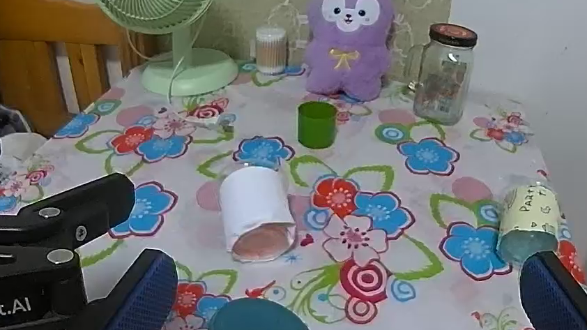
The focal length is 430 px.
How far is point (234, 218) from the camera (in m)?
0.367
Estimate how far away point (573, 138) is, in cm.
78.6
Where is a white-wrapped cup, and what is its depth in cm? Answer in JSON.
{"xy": [259, 229], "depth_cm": 36.3}
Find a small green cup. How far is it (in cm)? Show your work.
Pixel: (314, 115)
Edge pixels: (317, 101), (317, 148)
Span in pixels = 148 − 101 = 47 px
Actual span ≈ 6.5 cm
Distance = focal length × actual span ÷ span in pixels = 430 × 6.5 ÷ 47 = 59.5 cm
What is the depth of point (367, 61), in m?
0.664
